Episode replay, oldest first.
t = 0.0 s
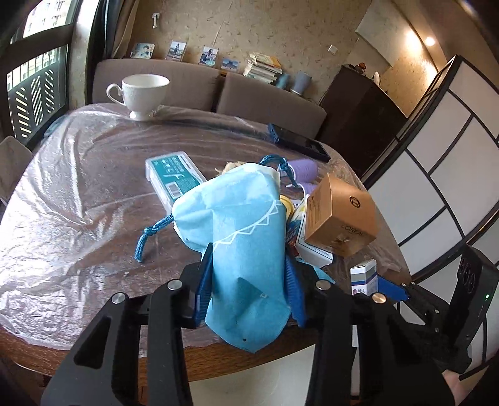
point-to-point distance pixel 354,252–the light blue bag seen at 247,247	127 millimeters
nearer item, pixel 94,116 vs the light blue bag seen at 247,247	the light blue bag seen at 247,247
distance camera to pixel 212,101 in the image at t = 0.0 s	1250 millimeters
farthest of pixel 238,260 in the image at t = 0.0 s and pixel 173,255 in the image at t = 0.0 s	pixel 173,255 in the image at t = 0.0 s
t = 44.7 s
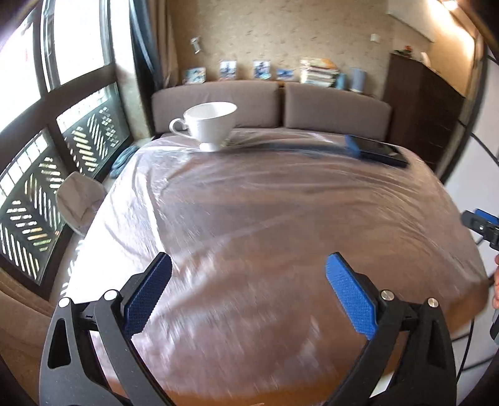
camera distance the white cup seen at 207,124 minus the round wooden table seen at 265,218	41 millimeters
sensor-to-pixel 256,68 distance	1224 millimeters
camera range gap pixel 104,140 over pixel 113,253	880 millimeters
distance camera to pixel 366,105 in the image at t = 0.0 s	1264 millimeters
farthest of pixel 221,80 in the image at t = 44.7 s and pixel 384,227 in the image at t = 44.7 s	pixel 221,80 in the image at t = 44.7 s
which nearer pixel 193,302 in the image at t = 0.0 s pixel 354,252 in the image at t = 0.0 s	pixel 193,302 in the image at t = 0.0 s
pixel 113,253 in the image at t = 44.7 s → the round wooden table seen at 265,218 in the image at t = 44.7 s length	188 millimeters
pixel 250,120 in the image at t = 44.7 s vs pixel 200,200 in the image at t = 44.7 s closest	pixel 200,200 in the image at t = 44.7 s
